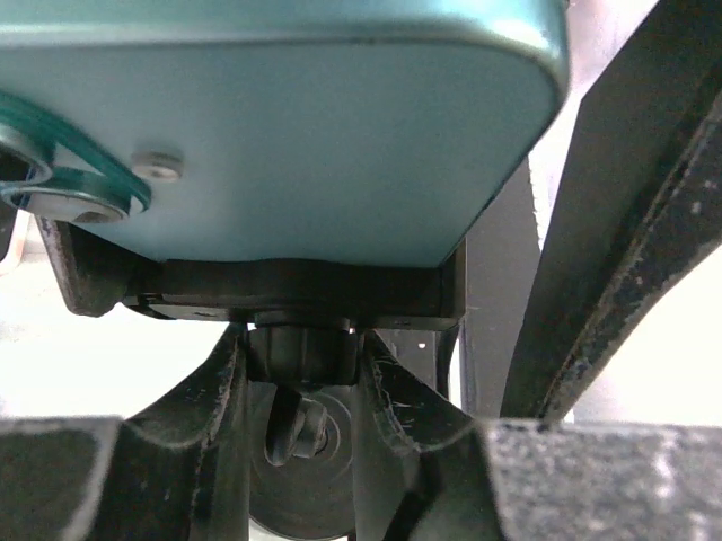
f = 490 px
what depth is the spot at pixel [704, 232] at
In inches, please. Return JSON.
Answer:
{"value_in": 2.6}
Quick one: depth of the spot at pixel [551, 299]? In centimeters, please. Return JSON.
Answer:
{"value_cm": 9.3}
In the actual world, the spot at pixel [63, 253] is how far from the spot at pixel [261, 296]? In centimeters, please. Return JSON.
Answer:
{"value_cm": 4.0}
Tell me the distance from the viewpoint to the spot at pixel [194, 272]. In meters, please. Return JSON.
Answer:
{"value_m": 0.106}
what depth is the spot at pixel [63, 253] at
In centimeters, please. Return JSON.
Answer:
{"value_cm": 8.7}
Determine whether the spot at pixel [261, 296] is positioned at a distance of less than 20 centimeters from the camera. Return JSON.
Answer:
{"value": true}
